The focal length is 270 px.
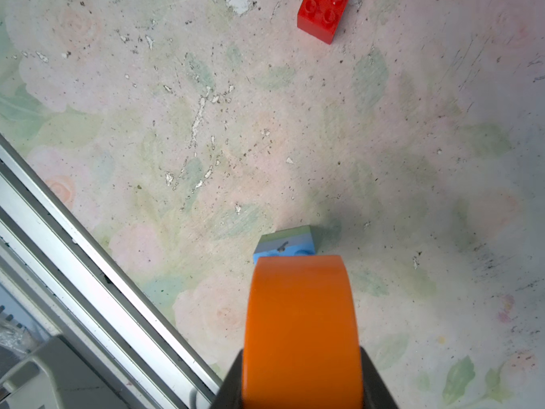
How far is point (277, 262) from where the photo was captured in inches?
3.78

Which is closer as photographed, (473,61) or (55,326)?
(473,61)

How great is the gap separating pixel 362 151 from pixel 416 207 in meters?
0.07

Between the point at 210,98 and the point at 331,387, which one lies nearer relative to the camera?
the point at 331,387

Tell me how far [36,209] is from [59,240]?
33 mm

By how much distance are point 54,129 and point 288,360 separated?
0.29 m

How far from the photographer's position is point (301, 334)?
7.4 cm

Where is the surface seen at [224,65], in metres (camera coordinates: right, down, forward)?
(-0.041, -0.113, 0.242)

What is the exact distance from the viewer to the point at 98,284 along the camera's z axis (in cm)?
27.4

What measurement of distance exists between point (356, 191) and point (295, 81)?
0.355 feet

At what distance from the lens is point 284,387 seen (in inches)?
2.77

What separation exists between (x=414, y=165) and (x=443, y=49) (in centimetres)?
9.9

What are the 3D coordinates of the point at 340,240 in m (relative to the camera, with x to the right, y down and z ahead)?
(0.066, 0.032, 0.253)

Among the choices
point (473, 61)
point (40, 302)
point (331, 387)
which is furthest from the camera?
point (40, 302)

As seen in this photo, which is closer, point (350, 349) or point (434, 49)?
point (350, 349)

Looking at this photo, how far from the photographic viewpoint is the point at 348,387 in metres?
0.07

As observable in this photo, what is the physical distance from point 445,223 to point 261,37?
232 millimetres

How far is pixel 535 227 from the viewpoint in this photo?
0.24 metres

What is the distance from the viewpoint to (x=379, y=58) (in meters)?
0.23

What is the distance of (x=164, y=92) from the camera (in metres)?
0.25

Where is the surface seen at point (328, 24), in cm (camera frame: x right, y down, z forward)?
(4.6, -13.4, 21.3)

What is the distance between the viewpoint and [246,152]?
24.9cm

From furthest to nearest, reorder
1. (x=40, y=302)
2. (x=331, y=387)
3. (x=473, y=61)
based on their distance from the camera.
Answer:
(x=40, y=302) > (x=473, y=61) > (x=331, y=387)
